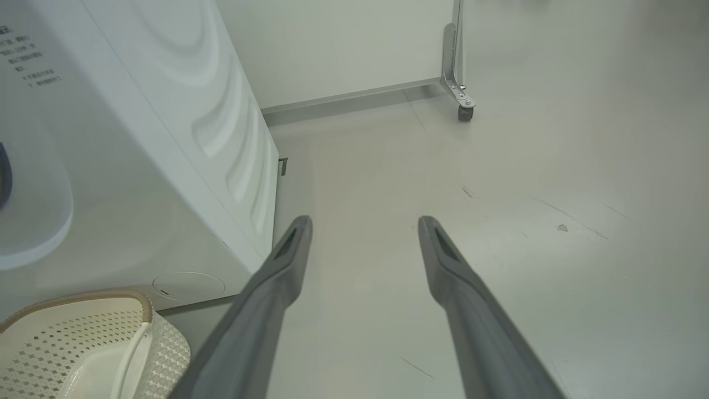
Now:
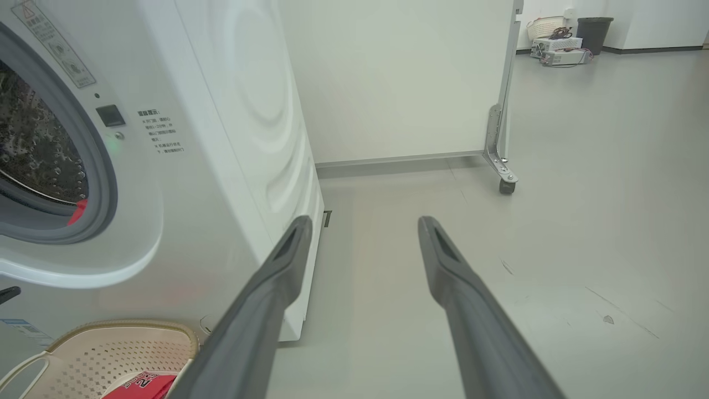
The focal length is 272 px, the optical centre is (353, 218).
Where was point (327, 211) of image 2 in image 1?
[282, 159]
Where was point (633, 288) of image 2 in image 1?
[586, 199]
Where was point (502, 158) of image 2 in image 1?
[459, 85]
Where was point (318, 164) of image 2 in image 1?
[264, 109]
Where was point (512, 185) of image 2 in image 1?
[470, 110]
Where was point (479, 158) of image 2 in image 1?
[437, 87]
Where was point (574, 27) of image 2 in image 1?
out of view
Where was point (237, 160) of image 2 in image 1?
[141, 91]
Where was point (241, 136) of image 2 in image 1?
[143, 61]
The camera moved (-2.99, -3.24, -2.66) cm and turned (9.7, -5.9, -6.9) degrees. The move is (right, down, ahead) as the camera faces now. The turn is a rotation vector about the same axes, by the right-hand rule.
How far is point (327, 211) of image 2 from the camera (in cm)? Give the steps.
In image 1: (282, 159)
Lens distortion: small
With the camera's turn undone = (282, 159) rotated by (-9.7, 5.9, 6.9) degrees = (317, 201)
Disparity in x = 317 − 327 = -10 px
Pixels from centre = 317 − 353 = -36 px
Depth = (focal length × move right − pixels from centre × move ahead) ÷ disparity = (272 × (-2.99) − (-36) × (-2.66)) ÷ (-10) = (-813.28 − 95.76) ÷ (-10) = -909.04 ÷ (-10) = 90.9 cm
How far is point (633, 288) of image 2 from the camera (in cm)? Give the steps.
In image 1: (586, 199)
Lens distortion: too large to triangulate
Depth by eye ≈ 53.7 cm
